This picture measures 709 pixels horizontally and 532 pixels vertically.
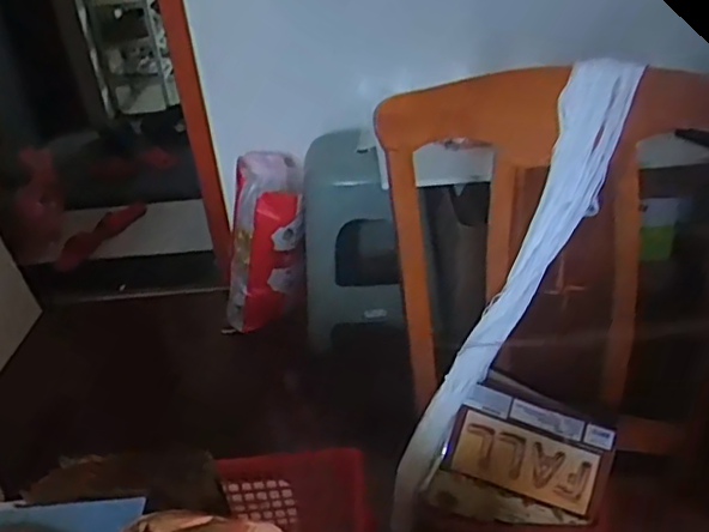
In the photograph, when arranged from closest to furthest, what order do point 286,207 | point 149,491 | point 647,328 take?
point 149,491
point 647,328
point 286,207

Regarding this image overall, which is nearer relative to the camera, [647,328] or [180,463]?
[180,463]

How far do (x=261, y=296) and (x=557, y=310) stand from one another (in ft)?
4.464

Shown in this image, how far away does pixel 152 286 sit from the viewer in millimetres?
2673

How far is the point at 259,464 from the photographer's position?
1042 millimetres

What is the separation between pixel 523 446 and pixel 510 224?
304mm

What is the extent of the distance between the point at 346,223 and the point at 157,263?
1.014 m

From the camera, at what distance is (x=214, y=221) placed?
101.38 inches

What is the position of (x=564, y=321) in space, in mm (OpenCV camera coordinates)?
(311, 82, 1073)

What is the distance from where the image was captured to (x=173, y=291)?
265.9cm

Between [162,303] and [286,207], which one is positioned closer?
[286,207]

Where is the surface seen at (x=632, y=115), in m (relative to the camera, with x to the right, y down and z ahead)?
(0.367, -0.198, 0.956)

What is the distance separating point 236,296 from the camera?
2279 millimetres

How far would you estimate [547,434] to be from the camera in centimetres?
94.9

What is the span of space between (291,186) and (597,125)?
1390mm

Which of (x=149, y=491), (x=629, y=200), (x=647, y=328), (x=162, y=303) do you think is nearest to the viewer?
(x=149, y=491)

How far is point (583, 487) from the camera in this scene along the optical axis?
935 millimetres

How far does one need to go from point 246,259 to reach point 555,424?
1387 millimetres

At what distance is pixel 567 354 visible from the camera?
1.117 m

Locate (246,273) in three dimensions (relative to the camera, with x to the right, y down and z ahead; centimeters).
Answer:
(-33.2, 2.4, 222.1)

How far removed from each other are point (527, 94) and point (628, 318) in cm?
38.6

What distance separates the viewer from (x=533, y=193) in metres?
1.012
